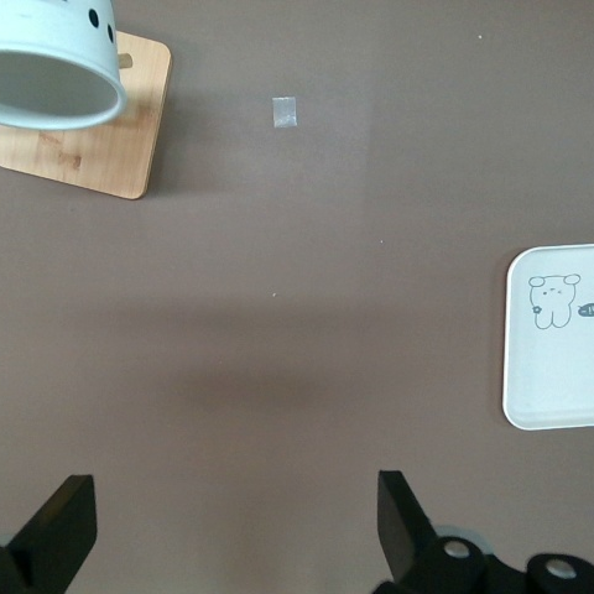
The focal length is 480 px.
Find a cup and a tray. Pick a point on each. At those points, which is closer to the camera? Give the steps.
Cup: pixel (14, 81), depth ≈ 27.1 cm
Tray: pixel (583, 308), depth ≈ 55.1 cm
Comparison: 27.1 < 55.1
Answer: cup
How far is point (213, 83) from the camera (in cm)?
49.8
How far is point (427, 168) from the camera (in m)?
0.519
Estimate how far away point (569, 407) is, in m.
0.572
